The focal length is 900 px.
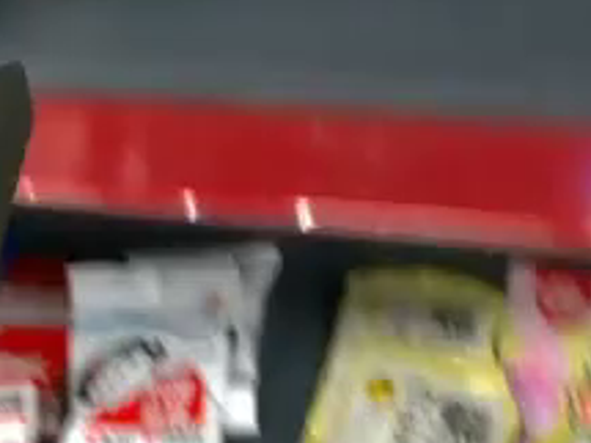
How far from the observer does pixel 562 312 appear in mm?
549

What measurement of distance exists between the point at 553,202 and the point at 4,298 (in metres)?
0.611

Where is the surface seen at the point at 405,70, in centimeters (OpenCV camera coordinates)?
(4.0, -5.5, 32.6)

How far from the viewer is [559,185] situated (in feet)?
0.978

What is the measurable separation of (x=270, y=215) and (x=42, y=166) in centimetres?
8.8

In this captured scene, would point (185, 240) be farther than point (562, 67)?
Yes

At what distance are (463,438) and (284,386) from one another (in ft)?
0.481

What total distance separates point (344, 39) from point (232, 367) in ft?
1.383

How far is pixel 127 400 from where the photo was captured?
69.7 centimetres

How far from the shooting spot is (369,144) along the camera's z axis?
0.306 meters

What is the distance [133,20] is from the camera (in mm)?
370

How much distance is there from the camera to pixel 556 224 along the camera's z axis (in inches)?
11.93

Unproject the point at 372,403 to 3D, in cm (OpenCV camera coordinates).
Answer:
(5.8, 13.4, 69.6)

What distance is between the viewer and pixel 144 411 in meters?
0.689

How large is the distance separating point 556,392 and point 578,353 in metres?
0.031

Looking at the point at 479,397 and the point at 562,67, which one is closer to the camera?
the point at 562,67

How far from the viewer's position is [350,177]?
0.311m

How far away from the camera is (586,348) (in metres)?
0.547

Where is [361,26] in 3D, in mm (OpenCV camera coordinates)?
(26, -77, 351)

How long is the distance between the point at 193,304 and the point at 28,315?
0.146 m
